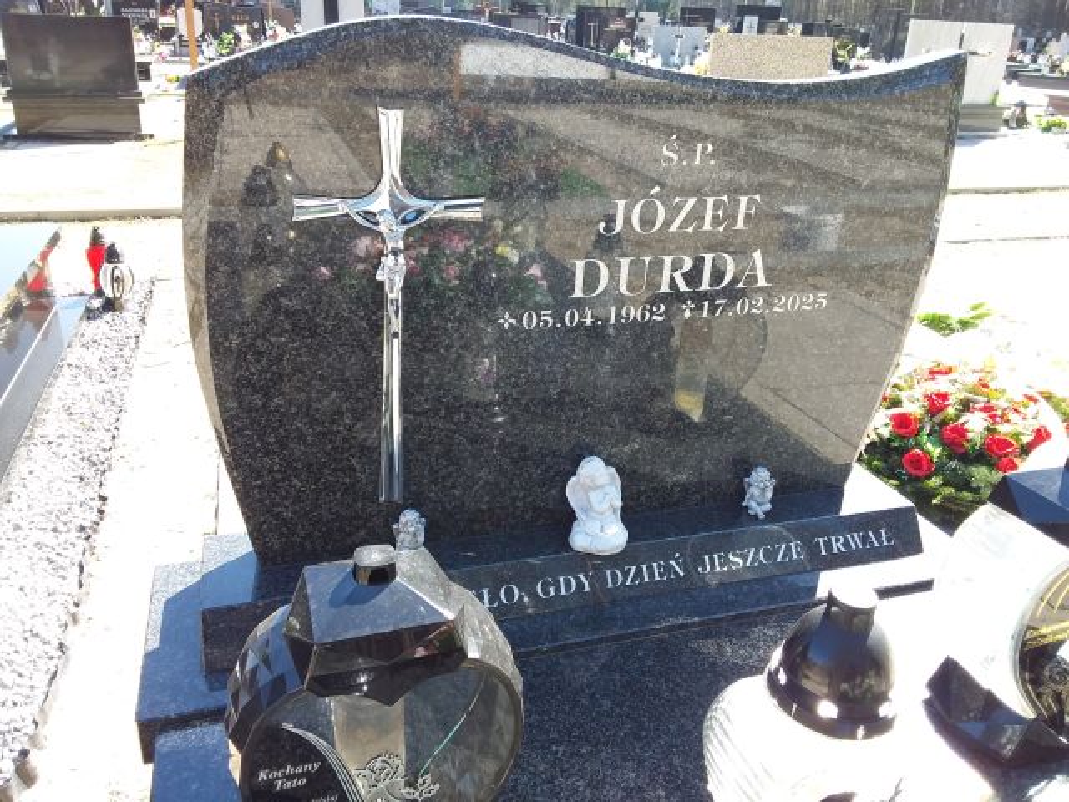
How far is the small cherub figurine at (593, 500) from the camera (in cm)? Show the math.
Edge pixels: (594, 455), (599, 555)
Real span ≈ 14.8 cm
Span in the image = sqrt((599 - 594)^2 + (555 - 455)^2) = 100 px
Focal length ≈ 870 px
Depth = focal length * real span / span in the image = 870 * 14.8 / 100 = 128.8 cm
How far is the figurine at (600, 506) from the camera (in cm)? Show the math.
Edge pixels: (594, 455), (599, 555)
Real span ≈ 14.8 cm
Span in the image = sqrt((599 - 594)^2 + (555 - 455)^2) = 100 px
Depth = focal length * real span / span in the image = 870 * 14.8 / 100 = 128.8 cm
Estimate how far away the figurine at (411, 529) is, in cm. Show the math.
Edge pixels: (409, 508), (409, 550)
Real span ≈ 6.0 cm
Span in the image = 550 - 508 = 42 px
Depth = focal length * real span / span in the image = 870 * 6.0 / 42 = 124.3 cm
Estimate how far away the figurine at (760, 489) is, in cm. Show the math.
Edge pixels: (762, 466), (754, 517)
Real span ≈ 8.5 cm
Span in the image = sqrt((762 - 754)^2 + (517 - 466)^2) = 52 px
Depth = focal length * real span / span in the image = 870 * 8.5 / 52 = 142.2 cm
